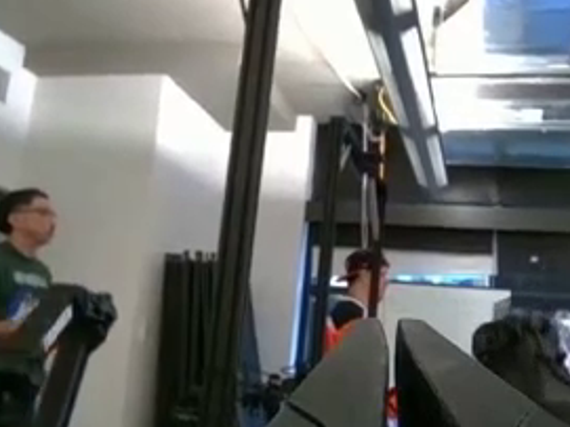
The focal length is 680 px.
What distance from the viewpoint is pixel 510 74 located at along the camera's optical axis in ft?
13.585

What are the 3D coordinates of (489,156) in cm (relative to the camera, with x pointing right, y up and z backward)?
(152.4, 42.1, -500.4)

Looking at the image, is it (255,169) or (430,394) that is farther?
(255,169)

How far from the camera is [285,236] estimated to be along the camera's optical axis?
16.509ft

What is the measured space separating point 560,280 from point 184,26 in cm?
317.0

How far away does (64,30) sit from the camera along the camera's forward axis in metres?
4.803

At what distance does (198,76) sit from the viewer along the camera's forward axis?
4909 mm

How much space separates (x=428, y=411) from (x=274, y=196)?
506.6 centimetres

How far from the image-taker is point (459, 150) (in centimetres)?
507.5

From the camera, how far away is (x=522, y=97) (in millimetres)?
4272

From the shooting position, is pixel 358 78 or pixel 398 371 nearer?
pixel 398 371

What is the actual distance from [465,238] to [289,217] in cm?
136.9

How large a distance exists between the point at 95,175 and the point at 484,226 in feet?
9.455

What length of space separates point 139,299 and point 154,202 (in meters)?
0.676

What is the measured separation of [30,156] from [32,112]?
338 mm

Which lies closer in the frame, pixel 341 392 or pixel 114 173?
pixel 341 392

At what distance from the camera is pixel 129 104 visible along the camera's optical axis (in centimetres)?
499.3

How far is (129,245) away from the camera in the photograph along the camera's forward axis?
472.2 centimetres

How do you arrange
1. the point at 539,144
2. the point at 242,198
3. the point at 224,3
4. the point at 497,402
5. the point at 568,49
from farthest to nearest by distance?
the point at 539,144, the point at 224,3, the point at 568,49, the point at 242,198, the point at 497,402

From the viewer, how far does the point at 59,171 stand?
503.4cm

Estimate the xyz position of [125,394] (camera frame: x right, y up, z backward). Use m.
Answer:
(-1.021, -1.171, -4.458)

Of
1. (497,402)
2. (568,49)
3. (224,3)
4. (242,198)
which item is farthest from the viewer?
(224,3)

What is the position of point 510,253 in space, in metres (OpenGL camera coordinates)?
(1.701, -0.302, -5.029)
